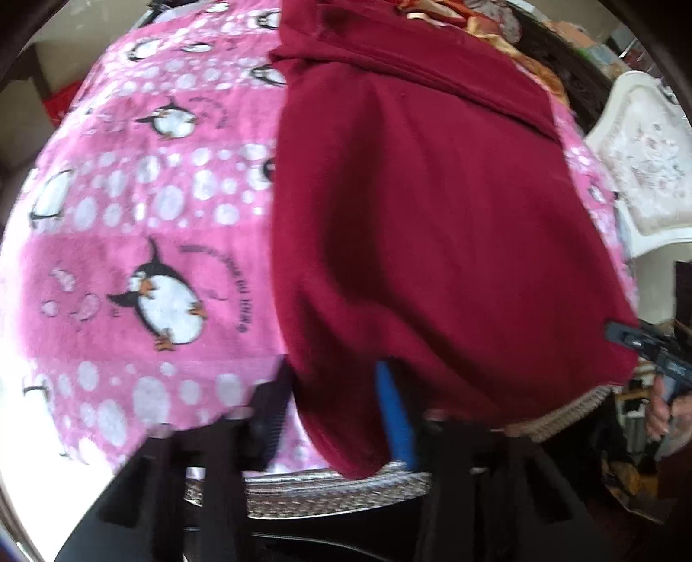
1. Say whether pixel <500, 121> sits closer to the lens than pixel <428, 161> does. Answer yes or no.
No.
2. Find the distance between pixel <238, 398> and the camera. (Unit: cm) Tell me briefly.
Looks like 10.8 centimetres.
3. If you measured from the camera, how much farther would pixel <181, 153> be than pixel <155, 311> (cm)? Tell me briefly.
2.6 centimetres, approximately.
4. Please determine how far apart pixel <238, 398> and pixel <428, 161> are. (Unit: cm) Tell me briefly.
Estimated: 18.3 centimetres.
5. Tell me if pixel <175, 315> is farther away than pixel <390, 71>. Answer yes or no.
No.
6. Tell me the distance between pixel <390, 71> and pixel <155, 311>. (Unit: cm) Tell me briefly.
Approximately 27.5 centimetres.
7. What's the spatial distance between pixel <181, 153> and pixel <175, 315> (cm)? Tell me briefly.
10.7 centimetres
